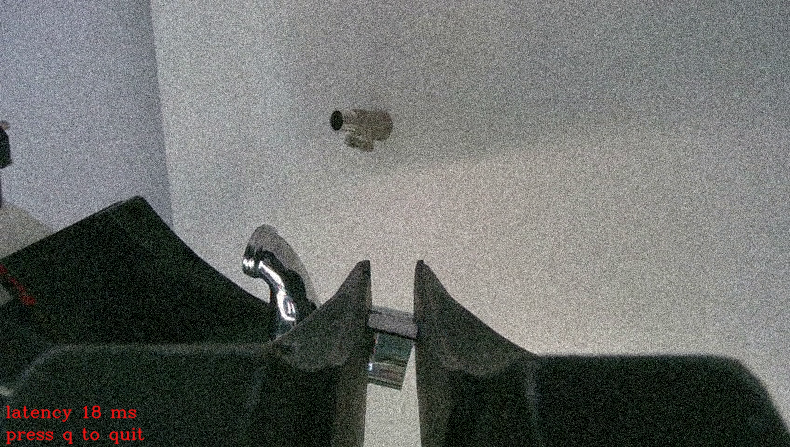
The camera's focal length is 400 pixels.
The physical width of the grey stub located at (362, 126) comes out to 3.2 centimetres.
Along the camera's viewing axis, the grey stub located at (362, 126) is 32.5 centimetres out.
